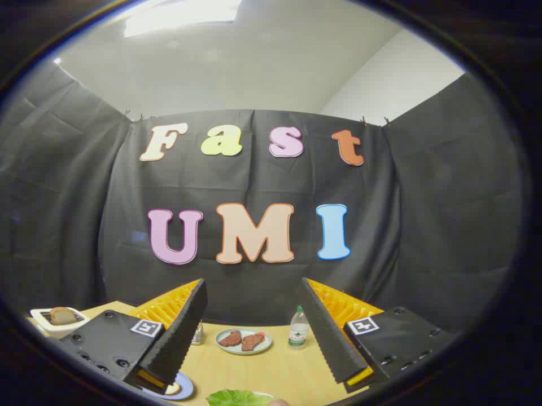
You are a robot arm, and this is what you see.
> Which one is deeper in the image, the surface at 223,82 or the surface at 254,319?
The surface at 223,82.
> Which one is deeper in the image, the surface at 249,269 or the surface at 165,96?
The surface at 165,96.
> Can you tell how far the surface at 195,229 is from the camera?
773 mm.
> depth of the surface at 199,218
786 mm.
> Is the separation between the surface at 165,236 and the camera under 500 mm? (Y/N)
N.
> Give me the direct distance from the surface at 199,218 to the surface at 165,96.
2064 mm.
> Measure the surface at 223,82 to the surface at 249,269, straight line.
2201 mm.
> How far from the surface at 254,319 is the surface at 165,236?
616 mm.
